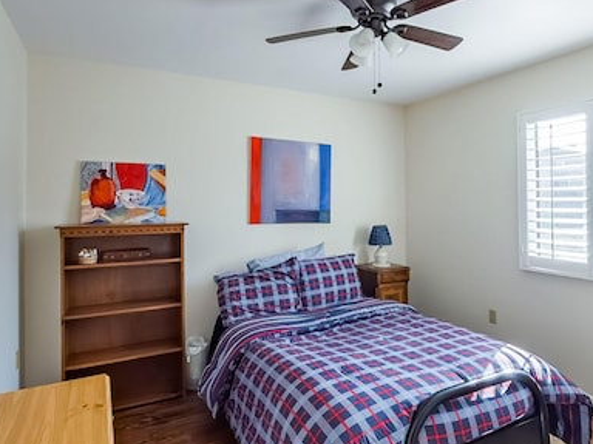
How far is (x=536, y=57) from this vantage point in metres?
2.86

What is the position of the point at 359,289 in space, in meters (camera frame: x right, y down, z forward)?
(0.53, 0.55, 3.46)

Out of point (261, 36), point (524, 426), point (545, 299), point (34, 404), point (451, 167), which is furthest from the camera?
point (451, 167)

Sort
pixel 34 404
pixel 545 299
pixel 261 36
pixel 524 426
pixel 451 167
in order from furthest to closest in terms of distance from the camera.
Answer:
pixel 451 167 > pixel 545 299 > pixel 261 36 > pixel 524 426 > pixel 34 404

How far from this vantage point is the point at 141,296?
319 cm

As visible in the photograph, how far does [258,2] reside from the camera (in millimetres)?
2119

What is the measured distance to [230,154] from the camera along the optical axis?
350 cm

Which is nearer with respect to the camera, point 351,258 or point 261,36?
point 261,36

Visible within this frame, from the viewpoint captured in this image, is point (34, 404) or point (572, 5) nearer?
point (34, 404)

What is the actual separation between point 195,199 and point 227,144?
55cm

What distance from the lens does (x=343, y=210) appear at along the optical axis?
159 inches

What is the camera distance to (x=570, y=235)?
9.29ft

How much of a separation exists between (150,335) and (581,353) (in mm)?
3114

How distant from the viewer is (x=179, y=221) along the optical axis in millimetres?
3319

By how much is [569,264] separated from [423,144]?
5.86ft

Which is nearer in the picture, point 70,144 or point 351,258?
point 70,144

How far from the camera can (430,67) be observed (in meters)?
3.08

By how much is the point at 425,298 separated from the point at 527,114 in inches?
78.2

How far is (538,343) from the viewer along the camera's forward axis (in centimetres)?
310

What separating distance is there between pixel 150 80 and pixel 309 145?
1.46 m

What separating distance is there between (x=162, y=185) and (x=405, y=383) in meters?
2.28

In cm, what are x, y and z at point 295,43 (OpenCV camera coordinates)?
(0, -118, 265)

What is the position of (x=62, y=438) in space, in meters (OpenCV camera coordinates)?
(-0.64, 0.59, 1.19)
